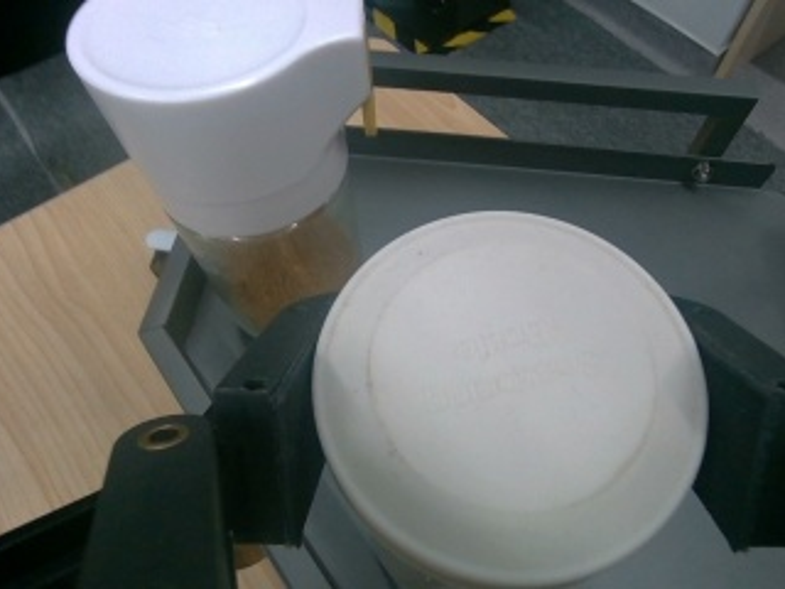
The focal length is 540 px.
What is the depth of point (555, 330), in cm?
8.3
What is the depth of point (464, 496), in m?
0.072
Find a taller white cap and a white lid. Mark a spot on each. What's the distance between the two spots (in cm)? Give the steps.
Taller white cap: pixel (226, 79), depth: about 11.6 cm
White lid: pixel (509, 388), depth: about 7.8 cm
Difference in the image plane: about 8.3 cm
Depth difference = 11.6 - 7.8 = 3.8 cm
Straight-line distance = sqrt(difference in the image plane^2 + depth difference^2) = sqrt(8.3^2 + 3.8^2) = 9.1 cm
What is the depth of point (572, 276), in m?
0.088
